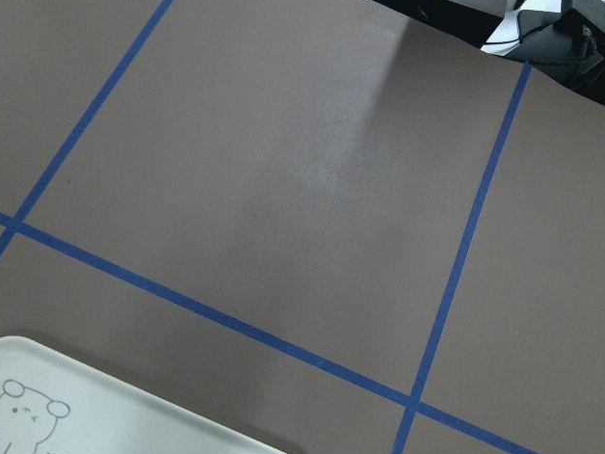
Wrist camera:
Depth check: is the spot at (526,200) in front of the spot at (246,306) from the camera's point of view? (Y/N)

N

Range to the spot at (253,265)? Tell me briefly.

Approximately 426mm.

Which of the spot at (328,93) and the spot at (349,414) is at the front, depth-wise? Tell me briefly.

The spot at (349,414), it seems.

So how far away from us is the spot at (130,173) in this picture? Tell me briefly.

It's roughly 435mm from the lens.

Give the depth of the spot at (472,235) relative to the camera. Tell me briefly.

Approximately 462mm.

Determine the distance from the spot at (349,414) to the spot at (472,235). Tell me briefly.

218mm

